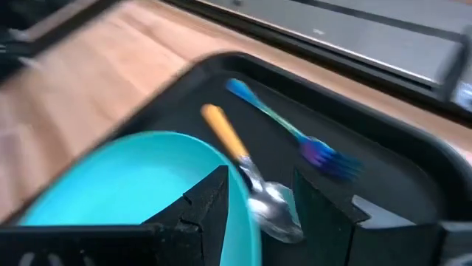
> remaining fingertip advance to the yellow-orange handle located at (212,111)? A rough figure will do. Say it as you would aloud.
Twenty centimetres
> Align with the yellow-orange handle located at (212,111): left or right?
Left
> How deep is the blue-handled fork located at (335,163) relative to the fingertips, in the gripper's pointing direction? A rough figure will do. Say it as you would aloud.
Eleven centimetres
> Is the gripper to the left of the blue-handled fork located at (335,163) in the image? (Y/N)
Y
